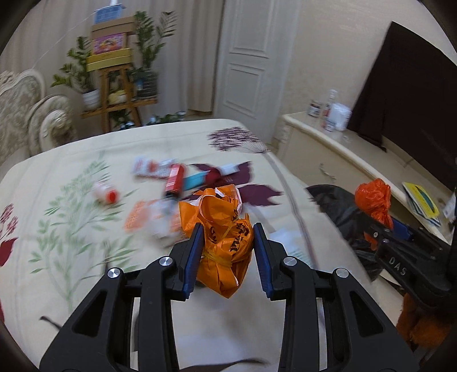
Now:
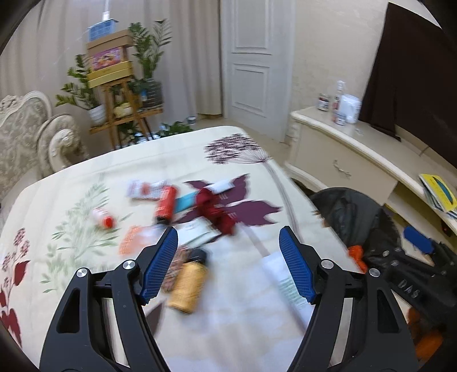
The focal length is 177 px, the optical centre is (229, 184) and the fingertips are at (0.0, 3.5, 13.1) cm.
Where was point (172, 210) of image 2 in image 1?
[181, 187]
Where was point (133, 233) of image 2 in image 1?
[139, 208]
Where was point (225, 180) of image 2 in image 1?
[230, 165]
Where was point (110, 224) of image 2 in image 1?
[113, 199]
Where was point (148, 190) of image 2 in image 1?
[155, 168]
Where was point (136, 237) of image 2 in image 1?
[143, 212]
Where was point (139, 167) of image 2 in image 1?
[142, 148]
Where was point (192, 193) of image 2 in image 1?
[200, 173]
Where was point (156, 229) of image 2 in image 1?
[165, 204]
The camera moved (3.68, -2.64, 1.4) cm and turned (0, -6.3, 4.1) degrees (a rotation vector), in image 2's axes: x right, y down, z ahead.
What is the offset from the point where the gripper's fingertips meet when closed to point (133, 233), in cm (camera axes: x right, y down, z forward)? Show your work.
Match in image 1: (139, 208)
Lens distortion: too large to triangulate
Depth by eye ≈ 19.5 cm
Right of the camera ≈ -12.2 cm
Down from the camera ≈ 6.2 cm
Offset = (right, down, depth) - fingertips = (-12.2, 6.2, 19.5) - (0.0, 3.5, 13.1) = (-12.2, 2.7, 6.4) cm
Would the fingertips close on that exact spot? no
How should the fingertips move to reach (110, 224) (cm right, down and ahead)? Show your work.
Match in image 1: (113, 199)
Lens distortion: too large to triangulate
Depth by eye ≈ 20.2 cm
Right of the camera ≈ -16.7 cm
Down from the camera ≈ 5.6 cm
Offset = (right, down, depth) - fingertips = (-16.7, 5.6, 20.2) - (0.0, 3.5, 13.1) = (-16.7, 2.1, 7.1) cm
Would the fingertips close on that exact spot? no
